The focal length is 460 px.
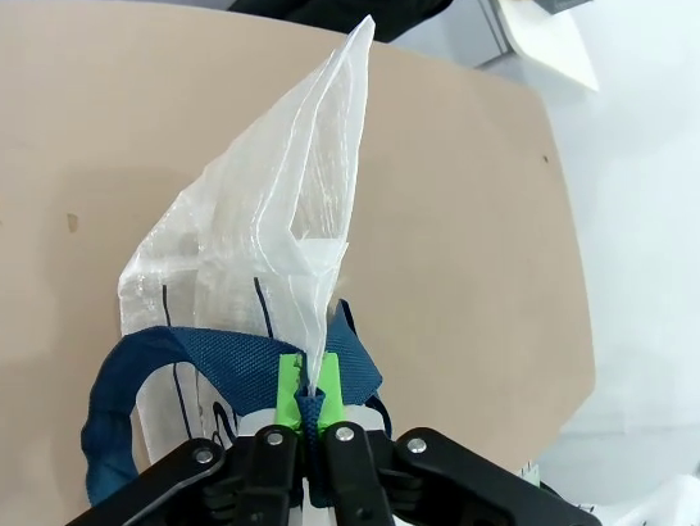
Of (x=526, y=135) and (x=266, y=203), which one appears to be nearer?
(x=266, y=203)

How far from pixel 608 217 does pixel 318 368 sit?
4.681ft

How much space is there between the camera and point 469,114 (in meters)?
0.64

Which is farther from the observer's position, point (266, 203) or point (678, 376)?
point (678, 376)

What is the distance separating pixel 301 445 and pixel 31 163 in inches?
11.28

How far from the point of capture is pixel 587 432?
140.6cm

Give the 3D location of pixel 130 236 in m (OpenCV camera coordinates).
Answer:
(-0.160, -0.020, 0.310)

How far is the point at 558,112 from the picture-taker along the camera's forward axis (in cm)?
137.5

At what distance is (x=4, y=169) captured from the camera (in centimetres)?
25.3

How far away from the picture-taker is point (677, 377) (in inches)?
45.43

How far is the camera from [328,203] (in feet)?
0.53

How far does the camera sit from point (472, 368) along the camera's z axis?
54.5cm

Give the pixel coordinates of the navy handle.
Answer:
[181, 349]

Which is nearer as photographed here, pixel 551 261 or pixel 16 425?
pixel 16 425

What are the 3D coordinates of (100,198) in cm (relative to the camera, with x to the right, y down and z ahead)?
(-18.0, -4.8, 29.9)

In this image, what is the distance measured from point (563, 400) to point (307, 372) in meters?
0.71

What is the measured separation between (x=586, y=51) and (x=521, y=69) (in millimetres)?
234

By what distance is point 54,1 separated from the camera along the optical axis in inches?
11.05
